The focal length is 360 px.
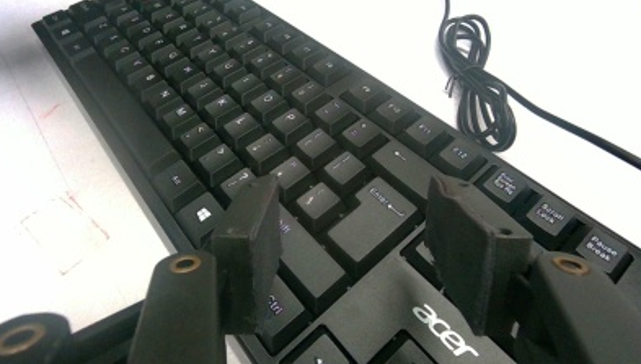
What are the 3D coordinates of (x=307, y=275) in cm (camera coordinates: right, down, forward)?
(-0.5, 3.3, 12.5)

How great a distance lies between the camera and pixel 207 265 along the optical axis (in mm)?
67

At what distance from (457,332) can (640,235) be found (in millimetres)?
102

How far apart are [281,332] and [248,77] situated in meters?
0.13

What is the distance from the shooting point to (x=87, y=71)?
0.680 ft

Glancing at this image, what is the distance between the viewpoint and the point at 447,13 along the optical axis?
0.25 meters

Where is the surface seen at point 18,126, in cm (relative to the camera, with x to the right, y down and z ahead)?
(-17.7, -3.3, 20.7)

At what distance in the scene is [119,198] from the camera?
0.568ft

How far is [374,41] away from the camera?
24.2 cm

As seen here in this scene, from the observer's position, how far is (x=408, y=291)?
12.3cm

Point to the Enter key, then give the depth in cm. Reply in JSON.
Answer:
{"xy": [377, 221], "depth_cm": 13.5}

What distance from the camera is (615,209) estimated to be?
0.517ft

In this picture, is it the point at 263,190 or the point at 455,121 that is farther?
the point at 455,121

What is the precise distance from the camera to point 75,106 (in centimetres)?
21.5

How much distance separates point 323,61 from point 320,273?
11.9 cm

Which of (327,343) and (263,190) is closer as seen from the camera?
(263,190)

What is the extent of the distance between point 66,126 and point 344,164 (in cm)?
16.9

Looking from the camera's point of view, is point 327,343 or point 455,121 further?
point 455,121
